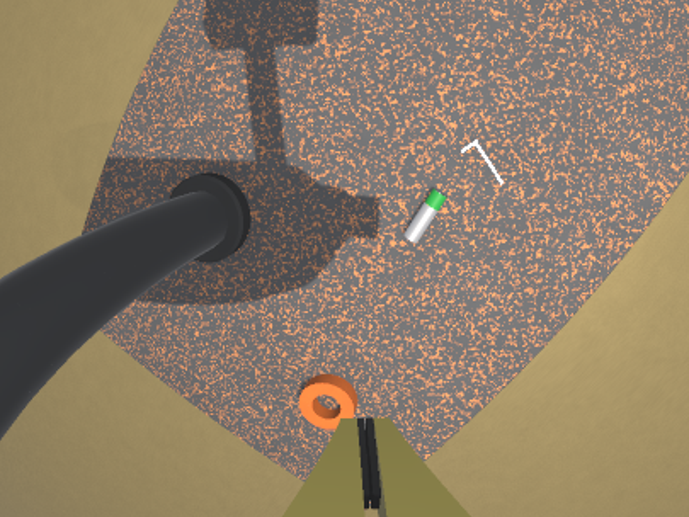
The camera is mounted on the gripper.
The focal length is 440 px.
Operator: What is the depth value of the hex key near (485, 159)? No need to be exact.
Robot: Estimated at 364 mm.
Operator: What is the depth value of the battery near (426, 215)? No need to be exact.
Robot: Estimated at 379 mm.
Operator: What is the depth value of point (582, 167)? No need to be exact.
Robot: Estimated at 349 mm.
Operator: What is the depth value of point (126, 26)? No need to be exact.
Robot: Estimated at 1089 mm.
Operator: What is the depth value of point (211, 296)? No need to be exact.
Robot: Estimated at 469 mm.
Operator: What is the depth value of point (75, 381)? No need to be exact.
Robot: Estimated at 1552 mm.
